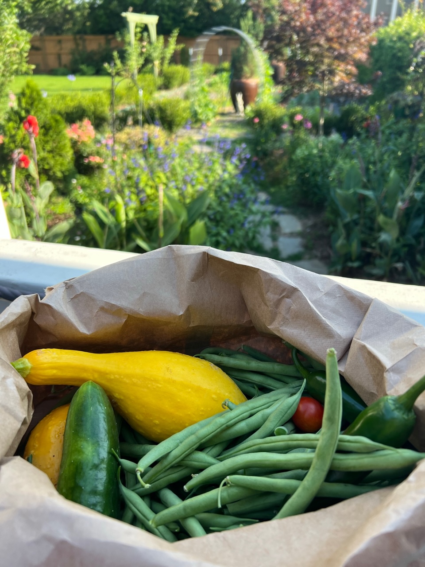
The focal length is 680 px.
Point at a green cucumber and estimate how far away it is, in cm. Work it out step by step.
Location: (90, 452)
Edge pixels: (88, 382), (92, 508)
Size in the image = √((92 − 88)² + (508 − 382)²) = 126 px
Physical size ≈ 9.9 cm
Depth = focal length × physical size / size in the image = 680 × 9.9 / 126 = 53.4 cm
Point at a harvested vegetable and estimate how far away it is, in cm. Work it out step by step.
Location: (139, 384)
Edge pixels: (13, 362), (245, 400)
Size in the image = √((245 − 13)² + (400 − 362)²) = 235 px
Physical size ≈ 20.2 cm
Depth = focal length × physical size / size in the image = 680 × 20.2 / 235 = 58.5 cm
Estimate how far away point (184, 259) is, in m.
0.592
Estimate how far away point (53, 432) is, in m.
0.568
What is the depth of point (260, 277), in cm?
57.9
